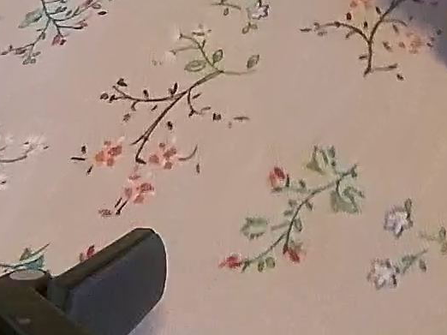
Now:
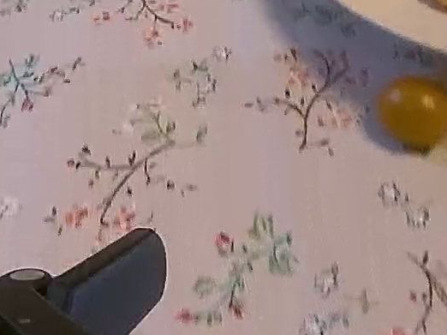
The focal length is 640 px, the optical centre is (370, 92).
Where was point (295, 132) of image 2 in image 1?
[358, 56]
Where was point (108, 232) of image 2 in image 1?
[144, 170]
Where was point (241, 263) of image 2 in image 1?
[298, 200]
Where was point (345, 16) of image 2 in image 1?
out of view
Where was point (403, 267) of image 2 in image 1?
out of view
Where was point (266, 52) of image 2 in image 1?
out of view
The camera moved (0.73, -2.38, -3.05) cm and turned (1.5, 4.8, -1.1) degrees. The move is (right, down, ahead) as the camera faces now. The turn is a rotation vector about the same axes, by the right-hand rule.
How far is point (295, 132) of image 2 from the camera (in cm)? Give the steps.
Same point in image 1: (358, 56)
Lens distortion: small
Corrected for the turn = (358, 56) rotated by (-1.5, -4.8, 1.1) degrees = (305, 72)
Disparity in y = 72 − 132 = -60 px
Pixels from centre = 72 − 92 = -20 px
Depth = (focal length × move down − pixels from centre × move ahead) / disparity = (640 × (-2.38) − (-20) × (-3.05)) / (-60) = (-1523.2 − 61) / (-60) = -1584.2 / (-60) = 26.4 cm
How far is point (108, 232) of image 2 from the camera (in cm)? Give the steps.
Same point in image 1: (144, 170)
Lens distortion: too large to triangulate
Depth by eye ≈ 22.6 cm
